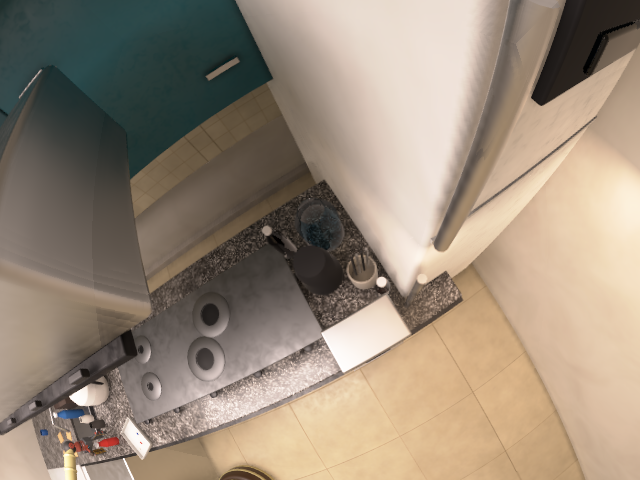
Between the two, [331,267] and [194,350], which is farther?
[194,350]

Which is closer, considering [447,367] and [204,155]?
[204,155]

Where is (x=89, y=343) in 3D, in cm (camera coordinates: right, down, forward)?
(-34.9, 15.7, 32.2)

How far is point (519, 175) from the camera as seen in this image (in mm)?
456

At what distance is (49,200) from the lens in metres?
0.240

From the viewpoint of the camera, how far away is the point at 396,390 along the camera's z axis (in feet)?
5.858

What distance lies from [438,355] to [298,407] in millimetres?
1078

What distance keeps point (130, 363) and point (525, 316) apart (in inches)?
94.15

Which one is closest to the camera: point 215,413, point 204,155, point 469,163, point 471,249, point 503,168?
point 469,163

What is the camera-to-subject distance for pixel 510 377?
5.260ft

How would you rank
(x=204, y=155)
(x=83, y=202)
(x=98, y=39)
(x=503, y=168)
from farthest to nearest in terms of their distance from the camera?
(x=204, y=155) > (x=98, y=39) > (x=503, y=168) > (x=83, y=202)

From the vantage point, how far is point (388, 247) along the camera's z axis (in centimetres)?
84.1

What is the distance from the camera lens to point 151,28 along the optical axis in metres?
0.572

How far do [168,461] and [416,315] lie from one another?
2032 mm

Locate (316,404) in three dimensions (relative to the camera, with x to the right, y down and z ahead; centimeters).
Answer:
(-2.5, 119.2, 187.1)

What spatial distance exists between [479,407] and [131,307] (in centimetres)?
216.9

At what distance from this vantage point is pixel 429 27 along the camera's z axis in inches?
6.12

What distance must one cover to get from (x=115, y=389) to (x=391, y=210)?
185.3cm

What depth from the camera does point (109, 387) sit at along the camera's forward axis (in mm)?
1314

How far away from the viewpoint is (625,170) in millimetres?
469

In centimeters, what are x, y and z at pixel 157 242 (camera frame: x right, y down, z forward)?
(-144.5, 2.2, 230.4)

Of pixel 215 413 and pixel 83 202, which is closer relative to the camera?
pixel 83 202

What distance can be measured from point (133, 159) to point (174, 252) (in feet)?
5.796
